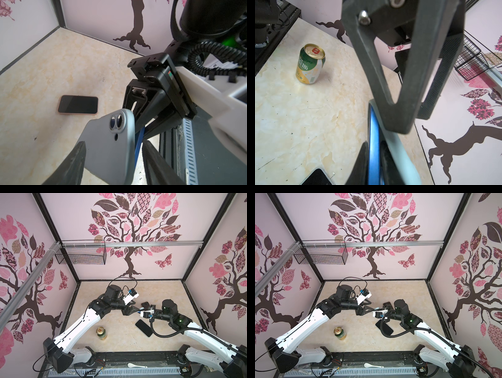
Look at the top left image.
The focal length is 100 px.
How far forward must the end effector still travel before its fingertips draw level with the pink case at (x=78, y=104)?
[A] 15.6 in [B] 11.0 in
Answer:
B
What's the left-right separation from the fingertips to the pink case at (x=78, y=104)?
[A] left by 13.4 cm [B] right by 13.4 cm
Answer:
A
